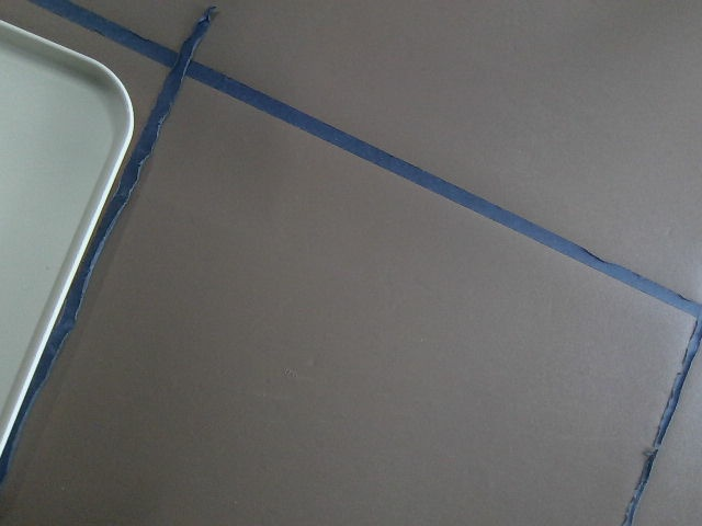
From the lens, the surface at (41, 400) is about 28.7 centimetres away.
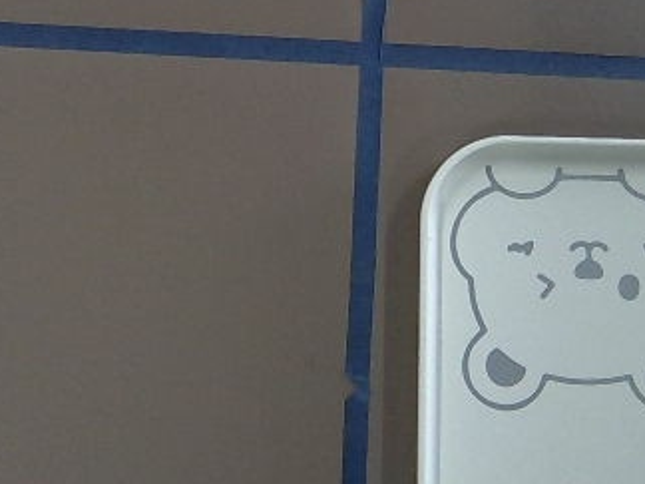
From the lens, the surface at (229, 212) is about 37.5 centimetres away.
